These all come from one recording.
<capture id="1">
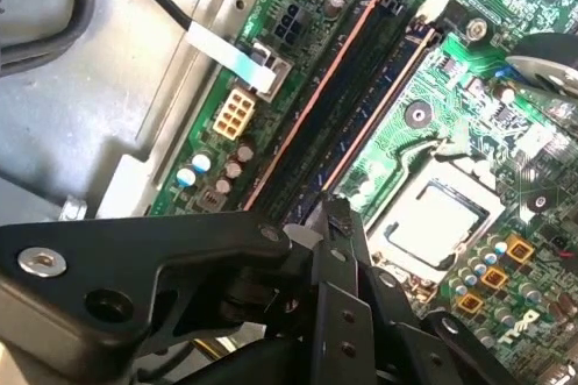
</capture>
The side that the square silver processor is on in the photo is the right.
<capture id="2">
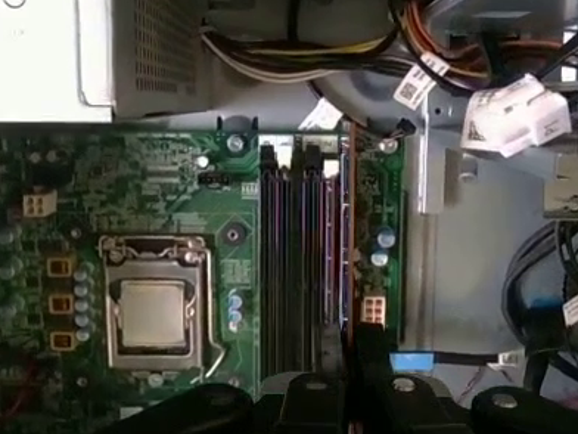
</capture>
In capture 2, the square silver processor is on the left.
